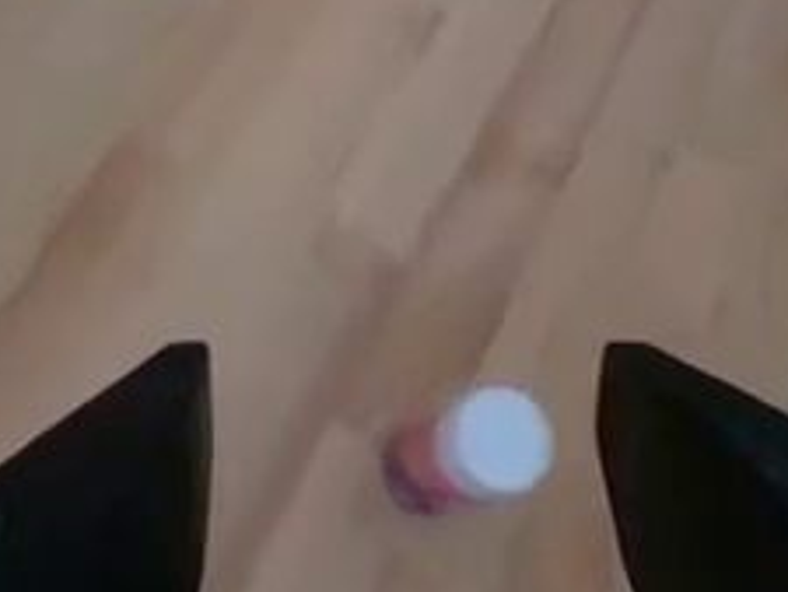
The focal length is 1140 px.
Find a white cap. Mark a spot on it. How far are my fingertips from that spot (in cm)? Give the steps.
Where the fingertips would meet: at (421, 401), depth ~ 11.0 cm
White cap: at (492, 443), depth ~ 41.3 cm
Forward = object depth - fingertip depth = 41.3 - 11.0 = 30.3 cm
Right of the fingertips ~ 5.4 cm
Down from the fingertips ~ 6.8 cm
Straight-line distance = sqrt(forward**2 + right**2 + down**2) = sqrt(30.3**2 + 5.4**2 + 6.8**2) = 31.5 cm
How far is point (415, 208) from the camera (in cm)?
52.9
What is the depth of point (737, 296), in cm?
56.5
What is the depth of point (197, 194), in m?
0.50
